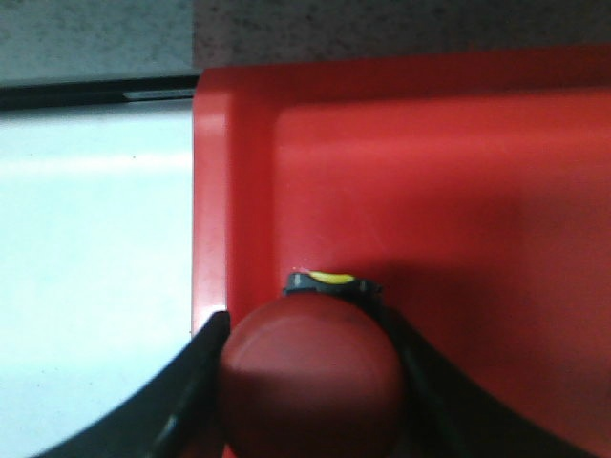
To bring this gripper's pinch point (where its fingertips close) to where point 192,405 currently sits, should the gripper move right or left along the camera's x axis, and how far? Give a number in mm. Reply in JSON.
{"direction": "left", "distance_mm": 20}

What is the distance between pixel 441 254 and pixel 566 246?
0.152 ft

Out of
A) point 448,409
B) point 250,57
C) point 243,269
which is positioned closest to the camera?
point 448,409

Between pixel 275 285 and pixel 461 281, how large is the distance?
7.1 centimetres

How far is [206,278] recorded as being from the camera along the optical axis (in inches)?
6.16

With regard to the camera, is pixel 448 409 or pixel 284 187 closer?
pixel 448 409

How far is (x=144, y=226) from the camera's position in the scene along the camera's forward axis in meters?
0.192

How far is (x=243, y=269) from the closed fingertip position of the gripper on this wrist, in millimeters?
53

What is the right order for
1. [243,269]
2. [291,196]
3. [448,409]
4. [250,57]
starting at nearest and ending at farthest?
[448,409] < [250,57] < [243,269] < [291,196]

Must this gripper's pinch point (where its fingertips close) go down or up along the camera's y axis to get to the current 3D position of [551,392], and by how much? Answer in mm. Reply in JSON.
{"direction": "down", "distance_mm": 31}

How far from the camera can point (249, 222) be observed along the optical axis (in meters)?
0.167

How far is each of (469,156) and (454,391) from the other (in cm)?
12.6

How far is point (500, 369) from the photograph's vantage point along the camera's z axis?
174 mm

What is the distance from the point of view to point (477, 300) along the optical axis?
0.178 meters

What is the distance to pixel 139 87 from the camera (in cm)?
19.5

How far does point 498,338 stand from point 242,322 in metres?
0.123

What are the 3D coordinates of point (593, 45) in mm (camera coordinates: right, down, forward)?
(87, -52, 142)

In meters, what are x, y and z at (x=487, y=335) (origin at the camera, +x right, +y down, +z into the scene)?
(0.069, 0.044, 0.176)

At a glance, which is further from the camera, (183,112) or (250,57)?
(183,112)

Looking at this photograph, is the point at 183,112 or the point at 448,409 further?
the point at 183,112

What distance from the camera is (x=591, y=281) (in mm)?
177

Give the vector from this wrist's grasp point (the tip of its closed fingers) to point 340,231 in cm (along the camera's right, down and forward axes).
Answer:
(1.2, -2.7, 6.8)

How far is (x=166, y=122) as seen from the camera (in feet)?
0.645

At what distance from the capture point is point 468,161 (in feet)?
0.604

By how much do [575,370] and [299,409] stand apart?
0.138 m

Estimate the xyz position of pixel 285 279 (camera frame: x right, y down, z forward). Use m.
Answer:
(-0.006, 0.024, 0.182)

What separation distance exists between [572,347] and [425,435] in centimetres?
12.8
